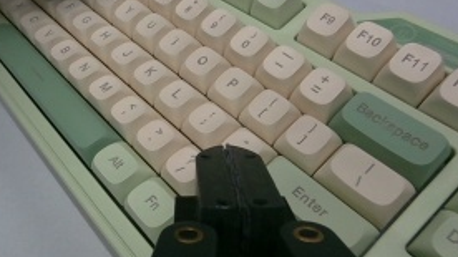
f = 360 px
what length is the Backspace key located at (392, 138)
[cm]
3.5 cm.
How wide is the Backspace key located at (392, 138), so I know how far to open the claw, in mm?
18 mm.
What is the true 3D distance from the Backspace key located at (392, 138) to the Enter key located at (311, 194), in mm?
33 mm.
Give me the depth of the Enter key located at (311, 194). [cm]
11.8 cm.
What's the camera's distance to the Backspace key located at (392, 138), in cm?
11.8 cm.
